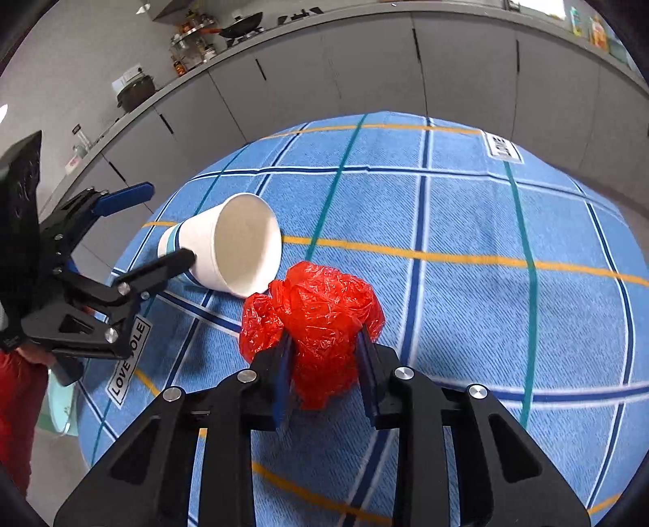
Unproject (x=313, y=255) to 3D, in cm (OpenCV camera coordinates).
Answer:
(-0.6, -0.8, 17.8)

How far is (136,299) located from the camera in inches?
4.17

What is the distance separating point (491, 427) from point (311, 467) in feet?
0.32

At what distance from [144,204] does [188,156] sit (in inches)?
15.36

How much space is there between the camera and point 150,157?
3.380ft

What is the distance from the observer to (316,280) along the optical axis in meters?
0.11

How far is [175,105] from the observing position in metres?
1.03

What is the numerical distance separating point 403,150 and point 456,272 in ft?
0.43

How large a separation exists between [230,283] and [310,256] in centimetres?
6.0

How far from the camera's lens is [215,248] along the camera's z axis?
135mm

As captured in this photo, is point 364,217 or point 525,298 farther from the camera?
point 364,217

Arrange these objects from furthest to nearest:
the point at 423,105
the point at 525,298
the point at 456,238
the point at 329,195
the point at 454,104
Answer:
the point at 423,105 → the point at 454,104 → the point at 329,195 → the point at 456,238 → the point at 525,298

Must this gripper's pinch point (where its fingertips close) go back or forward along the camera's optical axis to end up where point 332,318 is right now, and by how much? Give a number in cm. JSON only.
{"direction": "back", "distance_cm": 2.9}

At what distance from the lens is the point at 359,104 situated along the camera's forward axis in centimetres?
105.0

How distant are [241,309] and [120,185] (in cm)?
130.2

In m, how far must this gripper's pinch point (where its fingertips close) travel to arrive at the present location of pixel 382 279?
0.05

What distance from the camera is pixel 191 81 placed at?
41.17 inches

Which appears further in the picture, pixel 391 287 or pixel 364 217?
pixel 364 217

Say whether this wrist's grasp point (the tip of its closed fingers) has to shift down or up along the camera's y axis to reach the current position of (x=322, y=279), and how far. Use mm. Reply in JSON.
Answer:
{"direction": "up", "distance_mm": 31}

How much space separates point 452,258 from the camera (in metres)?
0.14

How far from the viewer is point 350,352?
0.10 metres

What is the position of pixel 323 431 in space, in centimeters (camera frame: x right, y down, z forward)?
(0.1, 8.7, 11.2)

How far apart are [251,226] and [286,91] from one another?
134.4 centimetres

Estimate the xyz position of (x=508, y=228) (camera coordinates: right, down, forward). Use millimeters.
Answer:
(126, -25, 133)

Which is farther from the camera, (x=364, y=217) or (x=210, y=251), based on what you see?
(x=364, y=217)

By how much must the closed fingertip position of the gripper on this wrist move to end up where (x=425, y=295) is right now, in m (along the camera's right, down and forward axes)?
(0.060, -0.020, 0.008)

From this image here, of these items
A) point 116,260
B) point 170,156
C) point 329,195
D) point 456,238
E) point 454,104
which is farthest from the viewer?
point 170,156
